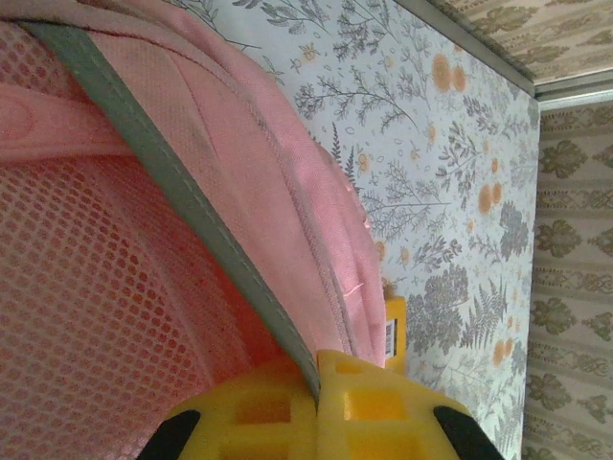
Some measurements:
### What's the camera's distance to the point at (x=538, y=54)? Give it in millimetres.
Maybe 534 mm.

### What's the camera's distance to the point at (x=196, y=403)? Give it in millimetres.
Maybe 66 mm.

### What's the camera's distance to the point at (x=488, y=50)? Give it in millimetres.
Maybe 497 mm.

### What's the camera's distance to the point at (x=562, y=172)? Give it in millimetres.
Maybe 656 mm.

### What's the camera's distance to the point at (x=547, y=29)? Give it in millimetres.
Maybe 461 mm.

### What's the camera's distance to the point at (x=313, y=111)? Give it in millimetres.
Maybe 273 mm.

